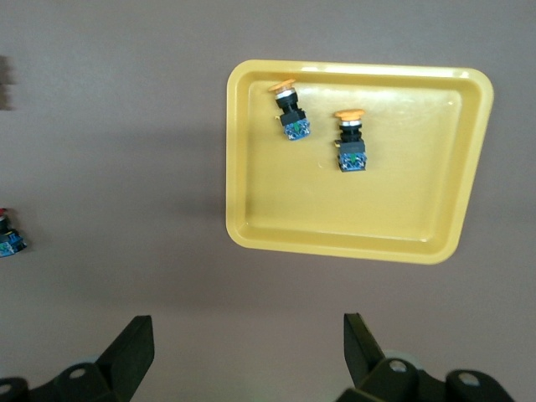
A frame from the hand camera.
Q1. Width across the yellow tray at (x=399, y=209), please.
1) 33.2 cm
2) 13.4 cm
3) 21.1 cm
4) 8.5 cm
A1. 1) 33.2 cm

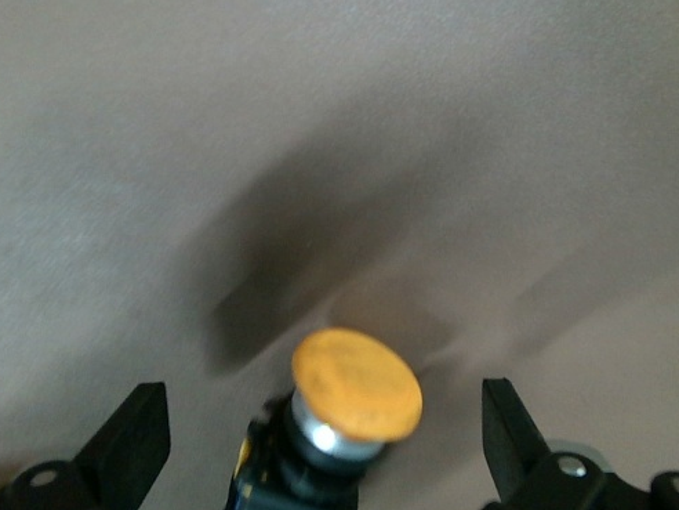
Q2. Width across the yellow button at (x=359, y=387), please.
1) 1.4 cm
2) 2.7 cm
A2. 2) 2.7 cm

